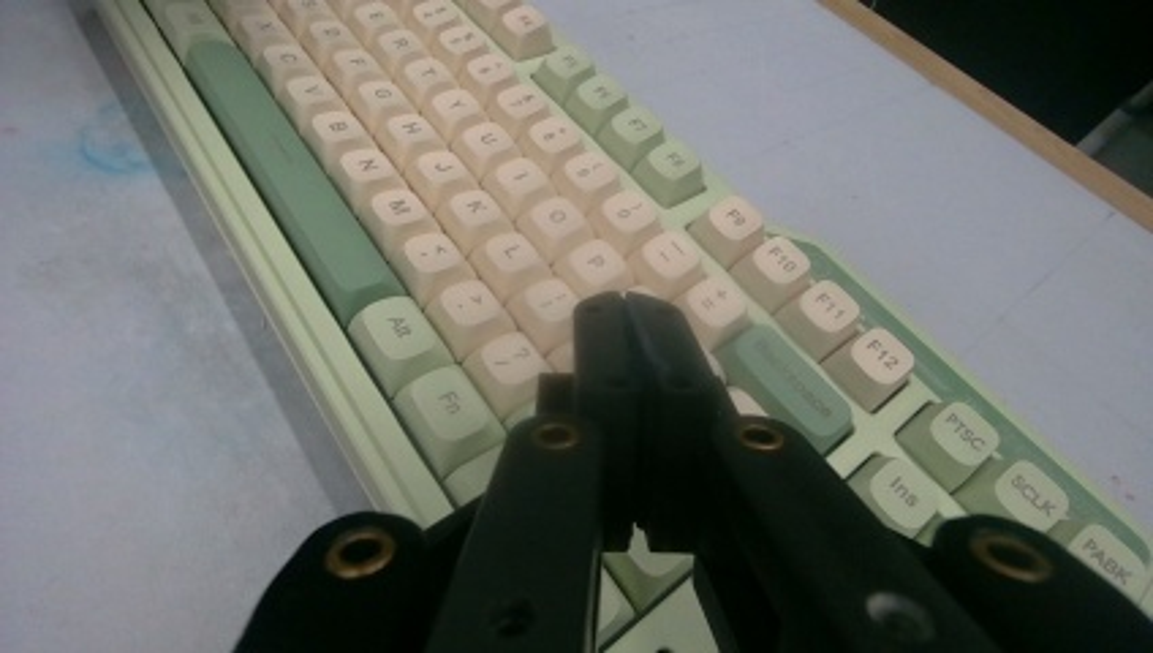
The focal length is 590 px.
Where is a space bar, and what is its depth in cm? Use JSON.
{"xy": [349, 273], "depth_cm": 14.8}
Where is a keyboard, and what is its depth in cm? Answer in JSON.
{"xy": [450, 186], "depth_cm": 17.3}
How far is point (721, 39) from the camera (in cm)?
33.2
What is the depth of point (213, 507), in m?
0.136
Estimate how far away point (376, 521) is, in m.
0.063
